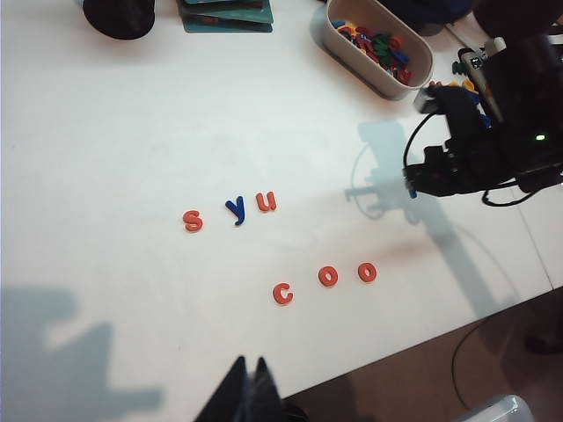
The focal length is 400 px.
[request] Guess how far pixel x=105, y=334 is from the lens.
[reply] About 0.394 m.
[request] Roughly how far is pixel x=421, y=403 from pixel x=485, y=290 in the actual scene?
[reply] About 0.825 m.
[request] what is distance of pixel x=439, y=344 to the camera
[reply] About 1.325 m.
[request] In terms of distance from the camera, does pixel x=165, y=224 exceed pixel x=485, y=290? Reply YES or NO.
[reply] NO.
